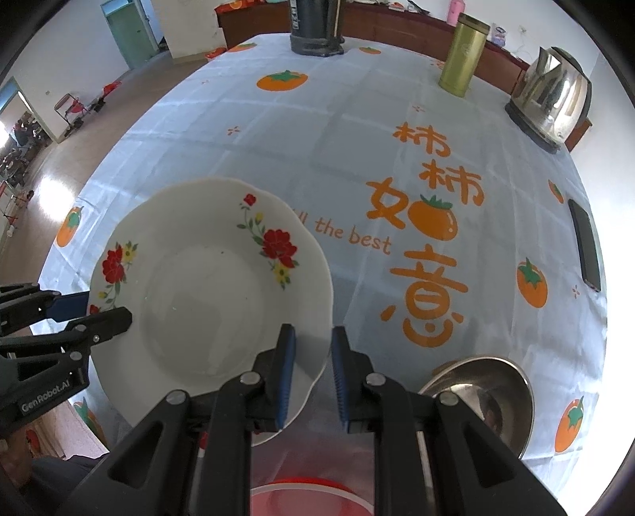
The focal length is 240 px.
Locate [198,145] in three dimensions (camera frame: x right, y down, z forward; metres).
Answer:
(-0.154, -0.173, 0.277)

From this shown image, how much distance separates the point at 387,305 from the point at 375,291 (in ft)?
0.051

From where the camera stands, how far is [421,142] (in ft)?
0.853

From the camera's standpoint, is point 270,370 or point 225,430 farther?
point 270,370

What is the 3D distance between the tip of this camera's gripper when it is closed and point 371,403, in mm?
62

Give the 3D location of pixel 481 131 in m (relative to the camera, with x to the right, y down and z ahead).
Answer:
(0.280, -0.229, 0.276)

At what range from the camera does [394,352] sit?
7.13 inches

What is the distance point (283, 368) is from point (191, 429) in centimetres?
4.1

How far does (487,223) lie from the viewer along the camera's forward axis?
21.7 cm

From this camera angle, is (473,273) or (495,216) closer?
(473,273)

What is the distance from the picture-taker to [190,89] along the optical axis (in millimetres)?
355

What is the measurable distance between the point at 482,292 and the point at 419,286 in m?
0.072

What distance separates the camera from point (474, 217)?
0.220m

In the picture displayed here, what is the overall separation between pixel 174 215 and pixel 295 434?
0.190 meters

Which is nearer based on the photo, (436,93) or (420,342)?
(420,342)

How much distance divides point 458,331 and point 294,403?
0.512 ft

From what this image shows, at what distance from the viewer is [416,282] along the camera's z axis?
0.199m

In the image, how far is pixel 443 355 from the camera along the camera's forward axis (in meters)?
0.177

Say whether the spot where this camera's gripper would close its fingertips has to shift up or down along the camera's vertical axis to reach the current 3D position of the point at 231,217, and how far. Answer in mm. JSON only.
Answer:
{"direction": "up", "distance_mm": 72}

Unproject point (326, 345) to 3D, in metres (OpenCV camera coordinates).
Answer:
(0.008, 0.037, 0.118)

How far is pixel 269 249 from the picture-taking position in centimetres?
14.8

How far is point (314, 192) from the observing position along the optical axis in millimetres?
236

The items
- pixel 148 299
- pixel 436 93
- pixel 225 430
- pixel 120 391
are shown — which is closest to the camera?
pixel 225 430

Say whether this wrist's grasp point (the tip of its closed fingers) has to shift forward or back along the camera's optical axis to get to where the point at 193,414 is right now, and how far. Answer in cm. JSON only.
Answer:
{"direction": "back", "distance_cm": 6.6}

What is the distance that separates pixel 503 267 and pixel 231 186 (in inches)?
10.55

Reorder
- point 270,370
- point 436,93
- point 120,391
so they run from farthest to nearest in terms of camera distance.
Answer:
point 436,93
point 120,391
point 270,370

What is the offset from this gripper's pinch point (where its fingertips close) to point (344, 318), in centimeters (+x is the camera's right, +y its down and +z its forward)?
(2.6, 0.1, 6.4)
